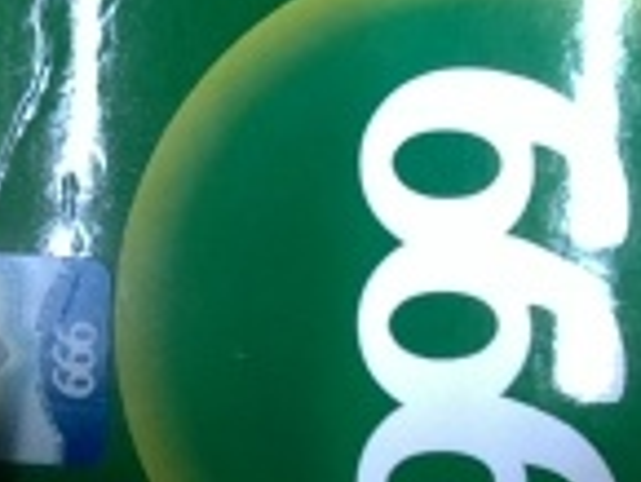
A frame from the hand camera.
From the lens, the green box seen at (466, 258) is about 7.6 cm away.
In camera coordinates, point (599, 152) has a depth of 7.5 cm.
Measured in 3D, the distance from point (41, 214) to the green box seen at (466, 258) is 3.3 cm.
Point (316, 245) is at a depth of 7.6 cm.
